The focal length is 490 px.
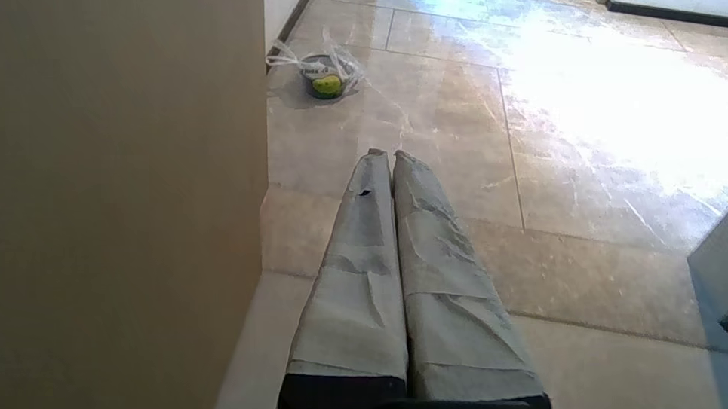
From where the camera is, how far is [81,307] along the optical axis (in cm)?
36.7

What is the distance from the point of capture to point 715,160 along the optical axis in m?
1.543

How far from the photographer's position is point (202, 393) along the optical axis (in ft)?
2.383

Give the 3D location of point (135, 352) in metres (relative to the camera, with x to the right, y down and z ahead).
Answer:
(-0.227, 0.148, 0.477)

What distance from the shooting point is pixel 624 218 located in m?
1.288

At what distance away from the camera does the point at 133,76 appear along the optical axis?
1.263 ft

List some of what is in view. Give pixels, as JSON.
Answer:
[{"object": "tied clear plastic bag", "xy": [324, 68]}]

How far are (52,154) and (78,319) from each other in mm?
138

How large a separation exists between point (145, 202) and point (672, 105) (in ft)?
6.155

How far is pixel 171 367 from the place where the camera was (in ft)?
1.919

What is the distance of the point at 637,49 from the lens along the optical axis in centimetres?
209.6

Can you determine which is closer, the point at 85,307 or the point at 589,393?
the point at 85,307

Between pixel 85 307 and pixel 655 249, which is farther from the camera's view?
pixel 655 249

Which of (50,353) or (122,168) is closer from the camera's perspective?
(50,353)

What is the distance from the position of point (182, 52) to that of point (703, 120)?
183.3 centimetres

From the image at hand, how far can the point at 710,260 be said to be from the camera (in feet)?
3.692

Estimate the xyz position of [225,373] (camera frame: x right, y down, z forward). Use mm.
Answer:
(-241, 292, 840)

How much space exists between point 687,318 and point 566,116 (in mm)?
774
